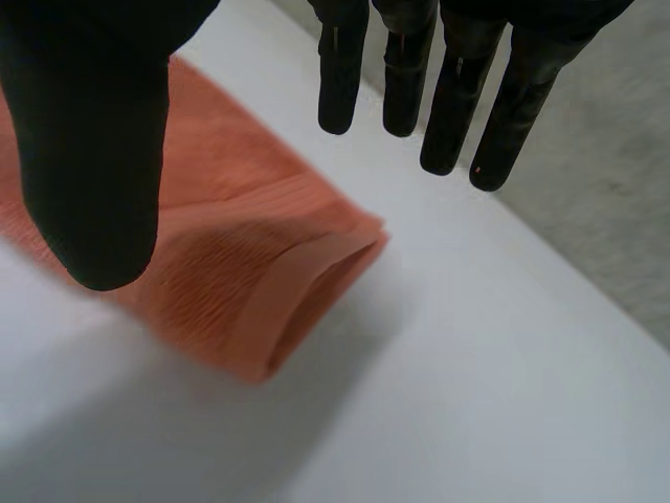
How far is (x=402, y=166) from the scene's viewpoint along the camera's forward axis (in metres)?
0.486

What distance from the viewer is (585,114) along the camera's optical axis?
1.709 feet

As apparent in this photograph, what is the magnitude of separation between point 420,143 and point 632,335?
0.364 metres

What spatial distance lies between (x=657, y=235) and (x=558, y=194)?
0.125 m

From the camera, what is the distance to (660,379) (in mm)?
447

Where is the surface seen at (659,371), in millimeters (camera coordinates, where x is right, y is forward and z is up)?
(373, 465, -140)

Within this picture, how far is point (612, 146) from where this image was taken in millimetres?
515

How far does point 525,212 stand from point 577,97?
0.524ft

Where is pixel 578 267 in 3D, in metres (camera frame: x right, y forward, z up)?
(0.345, 0.572, -0.028)

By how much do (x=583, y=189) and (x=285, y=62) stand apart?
42.4 centimetres

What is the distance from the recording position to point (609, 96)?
503mm

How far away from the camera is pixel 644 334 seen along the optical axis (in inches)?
21.22

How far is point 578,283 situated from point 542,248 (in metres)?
0.062

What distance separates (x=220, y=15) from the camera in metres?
0.510

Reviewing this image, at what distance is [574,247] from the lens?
0.569 metres

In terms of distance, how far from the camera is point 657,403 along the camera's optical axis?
1.309ft

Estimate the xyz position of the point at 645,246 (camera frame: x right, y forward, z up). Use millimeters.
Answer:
(404, 526, 2)

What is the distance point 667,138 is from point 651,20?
0.444 ft
